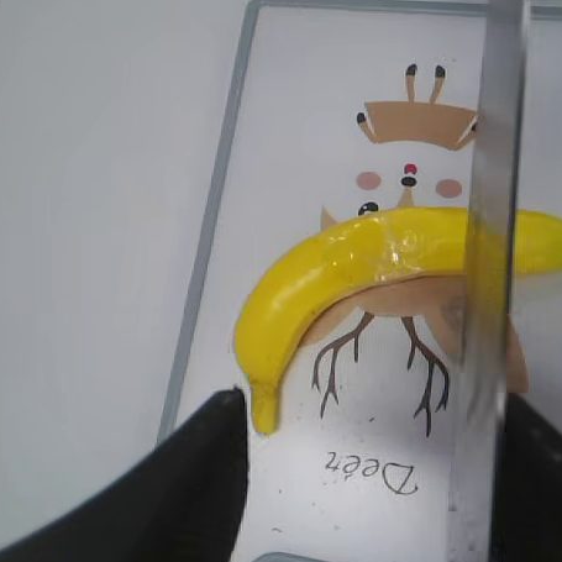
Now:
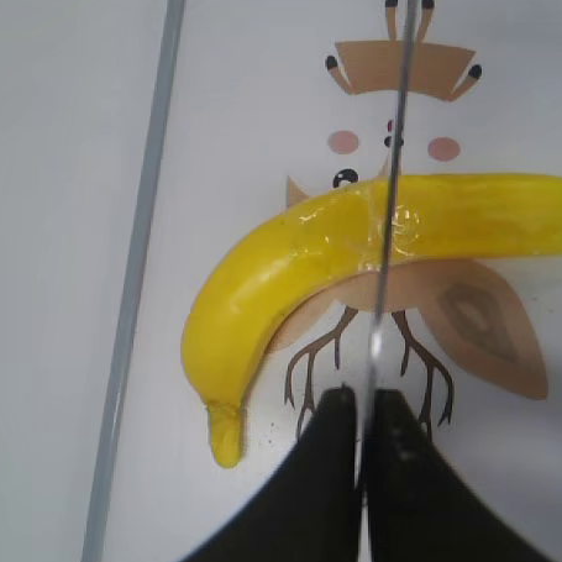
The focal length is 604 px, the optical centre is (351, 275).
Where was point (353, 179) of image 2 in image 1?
[375, 210]
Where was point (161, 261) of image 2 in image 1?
[218, 270]
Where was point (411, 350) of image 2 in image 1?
[417, 348]
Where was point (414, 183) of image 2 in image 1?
[423, 214]
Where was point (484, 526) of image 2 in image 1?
on the gripper
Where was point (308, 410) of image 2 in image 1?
[330, 394]
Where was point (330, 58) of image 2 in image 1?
[360, 114]
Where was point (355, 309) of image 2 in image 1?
[372, 314]
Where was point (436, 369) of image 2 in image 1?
[436, 365]
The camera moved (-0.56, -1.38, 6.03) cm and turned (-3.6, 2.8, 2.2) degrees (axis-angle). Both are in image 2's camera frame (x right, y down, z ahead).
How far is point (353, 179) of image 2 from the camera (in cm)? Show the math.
In image 1: (375, 210)
Lens distortion: small
Corrected for the turn = (375, 210) rotated by (3.6, -2.8, -2.2) degrees = (342, 171)
Parallax in x = 342 − 353 = -11 px
Pixels from centre = 342 − 351 = -9 px
Depth = (focal length × move right − pixels from centre × move ahead) / parallax = (604 × (-0.56) − (-9) × 6.03) / (-11) = (-338.24 − (-54.27)) / (-11) = -283.97 / (-11) = 25.8 cm
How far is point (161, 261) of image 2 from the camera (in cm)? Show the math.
In image 1: (218, 270)
Lens distortion: small
Corrected for the turn = (218, 270) rotated by (3.6, -2.8, -2.2) degrees = (186, 237)
Parallax in x = 186 − 161 = 25 px
Pixels from centre = 186 − 351 = -165 px
Depth = (focal length × move right − pixels from centre × move ahead) / parallax = (604 × (-0.56) − (-165) × 6.03) / 25 = (-338.24 − (-994.95)) / 25 = 656.71 / 25 = 26.3 cm
